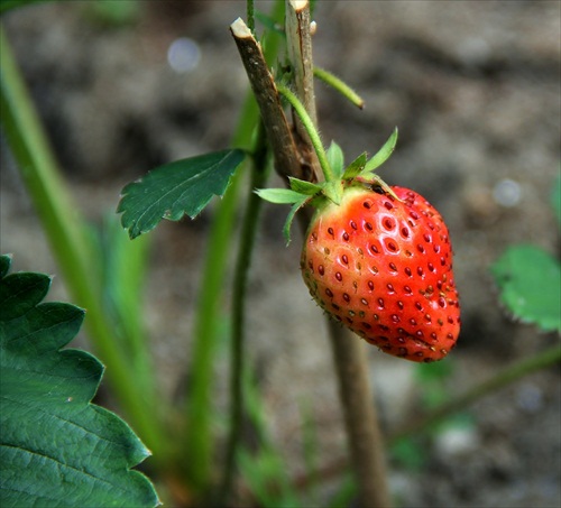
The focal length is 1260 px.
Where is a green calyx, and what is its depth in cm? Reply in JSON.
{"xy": [329, 171], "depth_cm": 20.0}
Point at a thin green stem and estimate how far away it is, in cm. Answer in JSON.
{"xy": [240, 312], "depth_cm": 23.7}
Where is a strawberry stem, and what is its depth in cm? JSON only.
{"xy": [309, 130], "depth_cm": 19.3}
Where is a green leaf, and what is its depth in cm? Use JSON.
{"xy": [176, 190], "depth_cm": 20.5}
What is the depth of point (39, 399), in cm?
20.1
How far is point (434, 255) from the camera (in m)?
0.207
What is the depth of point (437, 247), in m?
0.207
